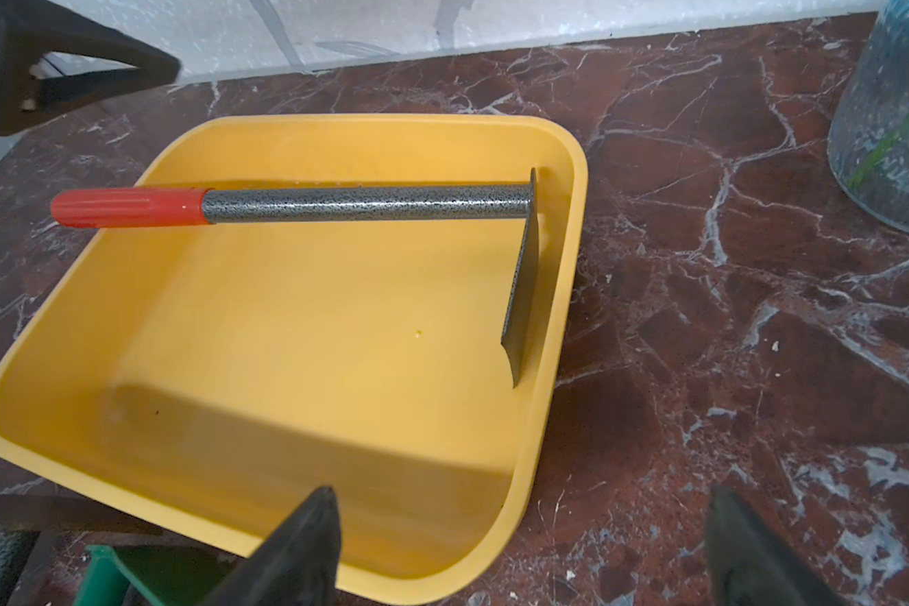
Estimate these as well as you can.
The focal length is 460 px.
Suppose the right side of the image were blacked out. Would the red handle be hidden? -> no
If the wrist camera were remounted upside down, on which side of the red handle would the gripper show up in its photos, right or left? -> left
